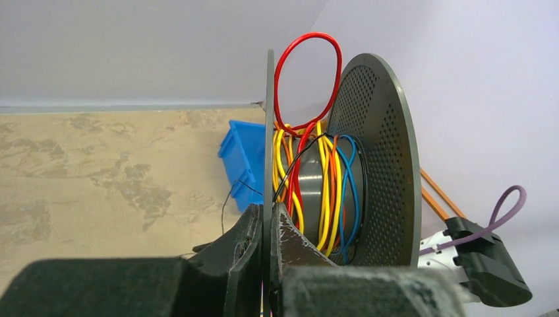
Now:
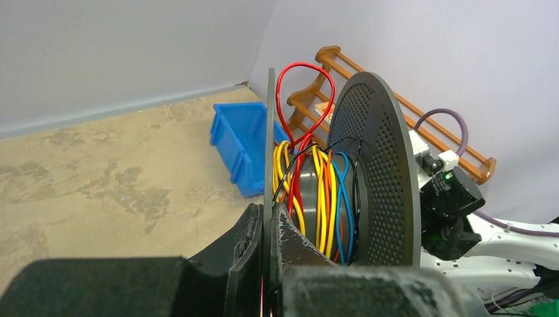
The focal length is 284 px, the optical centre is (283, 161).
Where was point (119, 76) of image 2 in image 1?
[148, 76]
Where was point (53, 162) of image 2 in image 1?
[70, 144]
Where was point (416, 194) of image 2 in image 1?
moved
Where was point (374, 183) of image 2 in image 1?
moved
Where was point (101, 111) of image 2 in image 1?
[122, 104]
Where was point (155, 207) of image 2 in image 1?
[156, 206]
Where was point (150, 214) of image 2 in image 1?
[150, 212]
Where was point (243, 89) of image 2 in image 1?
[257, 109]
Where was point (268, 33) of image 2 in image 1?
[292, 63]
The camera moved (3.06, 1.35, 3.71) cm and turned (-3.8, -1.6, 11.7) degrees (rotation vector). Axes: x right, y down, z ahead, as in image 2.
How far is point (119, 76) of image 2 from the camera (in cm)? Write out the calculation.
In image 1: (148, 76)
Lens distortion: small
Without the rotation = (148, 76) rotated by (3.8, 1.6, -11.7) degrees = (139, 85)
Shift in x = 139 − 119 = 20 px
Pixels from centre = 139 − 283 = -144 px
Depth = (focal length × move right − pixels from centre × move ahead) / shift = (284 × 3.06 − (-144) × 3.71) / 20 = (869.04 − (-534.24)) / 20 = 1403.28 / 20 = 70.2 cm
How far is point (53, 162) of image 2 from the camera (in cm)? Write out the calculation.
In image 1: (70, 144)
Lens distortion: small
Without the rotation = (70, 144) rotated by (3.8, 1.6, -11.7) degrees = (81, 168)
Shift in x = 81 − 53 = 28 px
Pixels from centre = 81 − 283 = -202 px
Depth = (focal length × move right − pixels from centre × move ahead) / shift = (284 × 3.06 − (-202) × 3.71) / 28 = (869.04 − (-749.42)) / 28 = 1618.46 / 28 = 57.8 cm
